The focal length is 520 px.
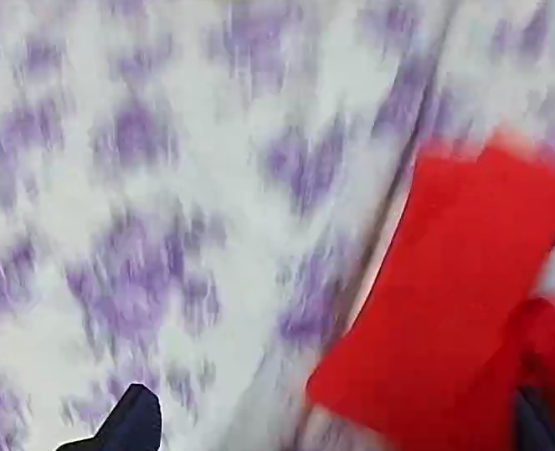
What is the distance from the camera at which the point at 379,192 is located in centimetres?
19.1

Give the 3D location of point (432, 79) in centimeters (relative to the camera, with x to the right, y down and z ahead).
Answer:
(7.2, -7.1, 23.1)

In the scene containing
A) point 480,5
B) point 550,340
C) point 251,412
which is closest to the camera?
point 550,340

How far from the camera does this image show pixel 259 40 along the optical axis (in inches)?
11.11

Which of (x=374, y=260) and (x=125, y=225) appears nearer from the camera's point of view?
(x=374, y=260)

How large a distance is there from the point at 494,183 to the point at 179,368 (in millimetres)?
129

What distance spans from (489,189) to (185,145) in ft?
0.501

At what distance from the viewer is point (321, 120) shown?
9.28 inches

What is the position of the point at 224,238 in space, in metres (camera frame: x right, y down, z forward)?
(-0.022, 0.005, 0.215)

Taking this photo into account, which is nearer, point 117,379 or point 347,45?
point 117,379

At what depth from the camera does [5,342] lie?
20.9 centimetres

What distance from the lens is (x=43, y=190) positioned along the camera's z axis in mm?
258

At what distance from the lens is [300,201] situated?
21.6cm

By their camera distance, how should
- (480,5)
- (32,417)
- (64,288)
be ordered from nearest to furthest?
(32,417), (64,288), (480,5)

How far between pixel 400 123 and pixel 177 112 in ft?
0.398

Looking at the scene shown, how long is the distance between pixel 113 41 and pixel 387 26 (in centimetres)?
18.7

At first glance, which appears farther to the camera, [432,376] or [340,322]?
[340,322]

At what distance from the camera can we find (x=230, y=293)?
7.88 inches

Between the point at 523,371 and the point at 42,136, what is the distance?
0.918 feet

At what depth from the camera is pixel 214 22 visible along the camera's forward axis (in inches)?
12.18

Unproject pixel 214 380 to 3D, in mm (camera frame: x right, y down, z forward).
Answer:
(-24, 56, 181)

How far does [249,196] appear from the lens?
22.3 centimetres
